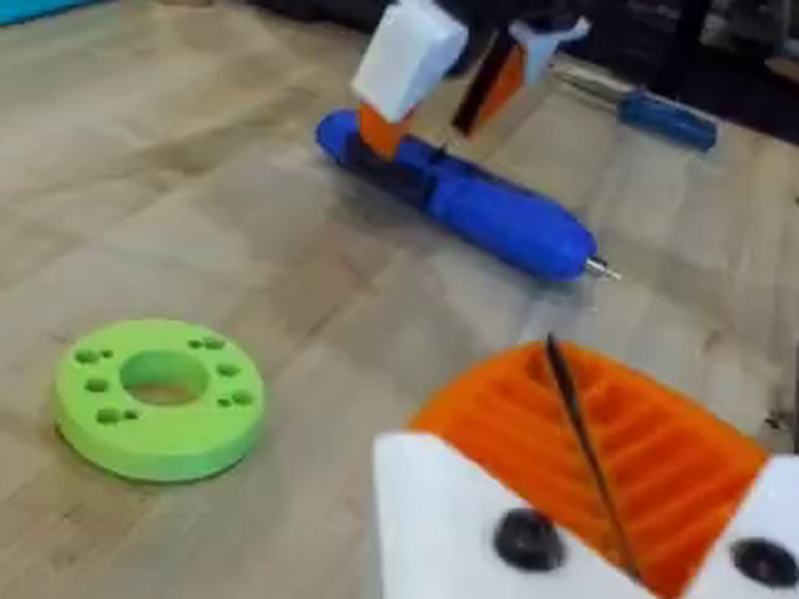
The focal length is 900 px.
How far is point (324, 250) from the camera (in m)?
0.512
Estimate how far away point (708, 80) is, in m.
1.840
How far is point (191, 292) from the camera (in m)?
0.453
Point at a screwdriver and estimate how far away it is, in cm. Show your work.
Location: (506, 220)
Opposite edges: (318, 125), (618, 275)
Size in pixels = √((618 - 318)² + (275 - 125)²) = 335 px
Physical size ≈ 21.2 cm
Distance = focal length × physical size / size in pixels = 900 × 21.2 / 335 = 57.0 cm
